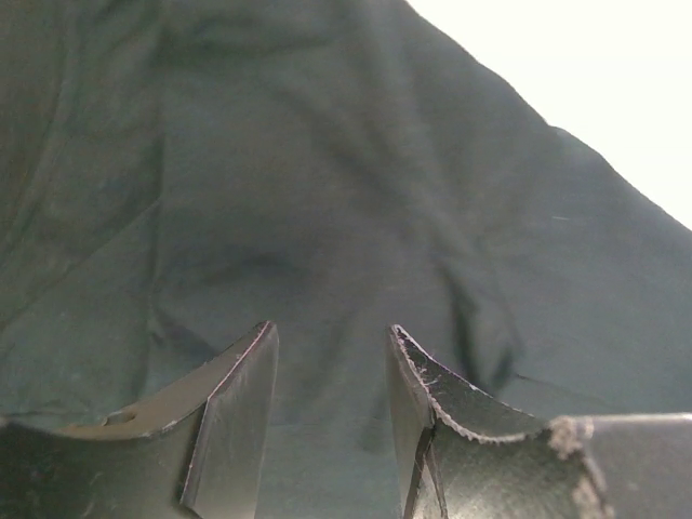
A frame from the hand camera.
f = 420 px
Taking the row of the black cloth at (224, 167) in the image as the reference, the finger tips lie below it.
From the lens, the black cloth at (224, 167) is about 15.9 centimetres away.
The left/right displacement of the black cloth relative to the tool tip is 4.0 centimetres left.
